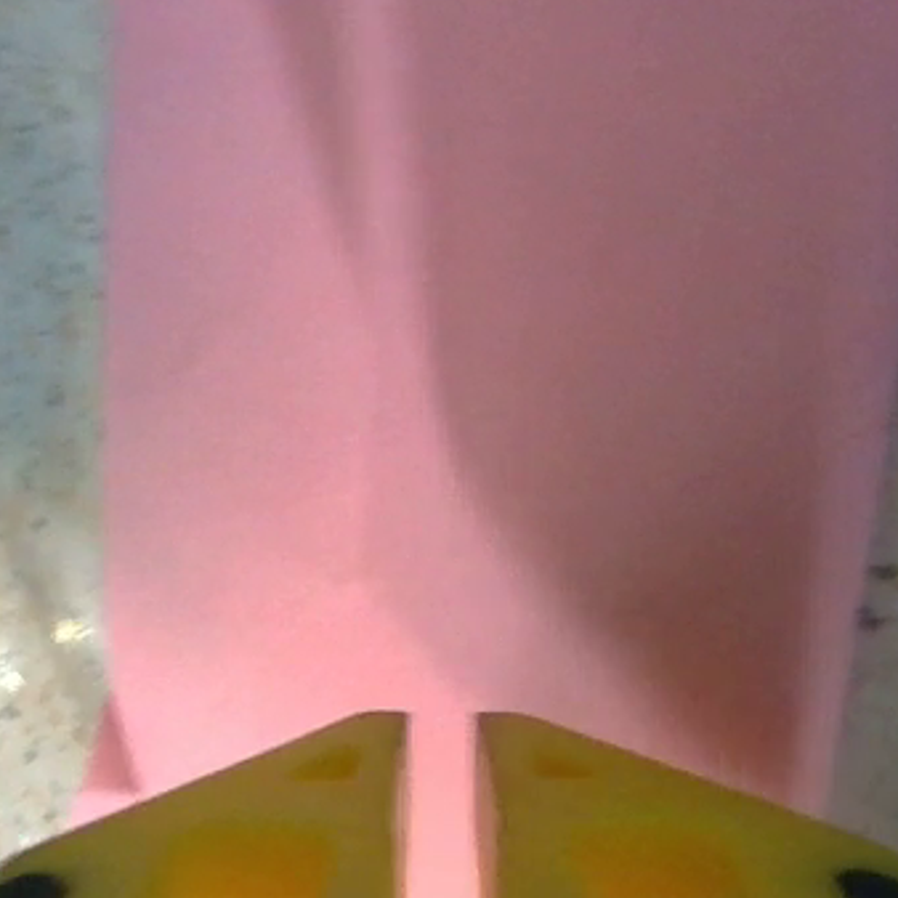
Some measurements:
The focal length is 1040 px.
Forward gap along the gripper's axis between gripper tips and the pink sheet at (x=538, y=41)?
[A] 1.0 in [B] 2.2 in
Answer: A
